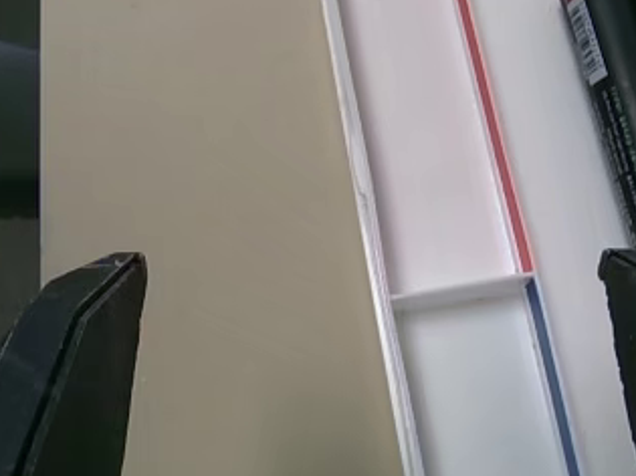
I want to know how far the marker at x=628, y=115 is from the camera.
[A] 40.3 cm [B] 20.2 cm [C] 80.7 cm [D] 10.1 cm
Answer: [B]
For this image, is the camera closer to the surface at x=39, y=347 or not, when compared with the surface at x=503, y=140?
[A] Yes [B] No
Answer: [A]
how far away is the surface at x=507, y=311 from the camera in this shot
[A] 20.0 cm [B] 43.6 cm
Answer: [A]
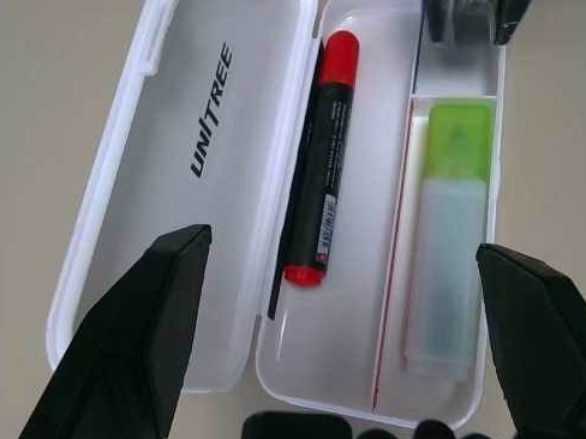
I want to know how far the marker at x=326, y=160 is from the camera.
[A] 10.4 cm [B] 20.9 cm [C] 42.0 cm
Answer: [B]
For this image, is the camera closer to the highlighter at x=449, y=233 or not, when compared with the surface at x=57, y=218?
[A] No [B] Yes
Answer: [B]
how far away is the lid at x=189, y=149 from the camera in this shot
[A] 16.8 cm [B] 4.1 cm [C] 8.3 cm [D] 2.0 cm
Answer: [A]
